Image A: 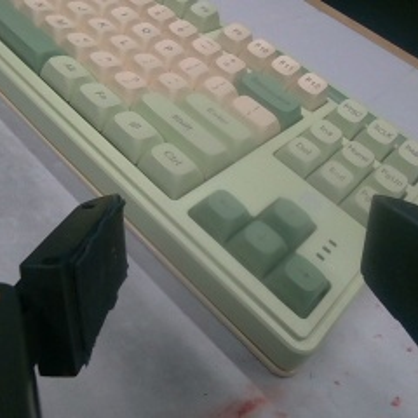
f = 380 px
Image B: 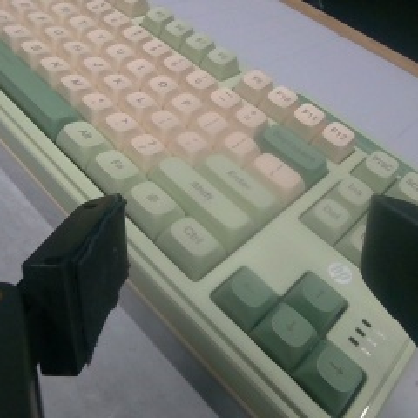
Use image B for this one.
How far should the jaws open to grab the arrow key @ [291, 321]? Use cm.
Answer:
1.7 cm
